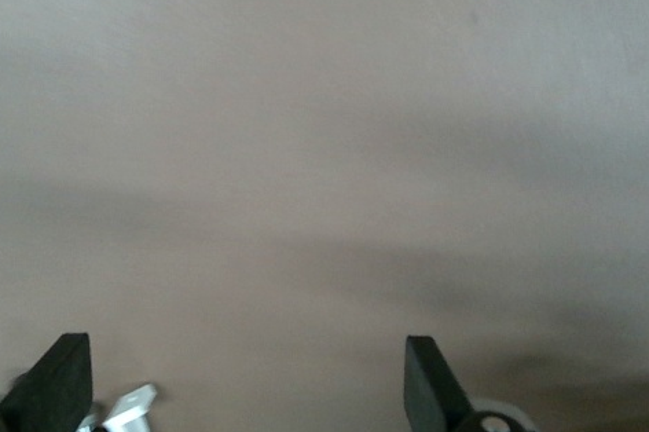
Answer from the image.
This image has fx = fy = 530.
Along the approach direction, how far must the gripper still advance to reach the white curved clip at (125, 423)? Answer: 15.7 centimeters.
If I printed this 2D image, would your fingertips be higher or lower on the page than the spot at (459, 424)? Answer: Higher.
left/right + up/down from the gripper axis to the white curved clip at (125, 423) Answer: Left by 8.7 centimeters, then down by 11.4 centimeters.
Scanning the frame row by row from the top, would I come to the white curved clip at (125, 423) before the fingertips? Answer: No.
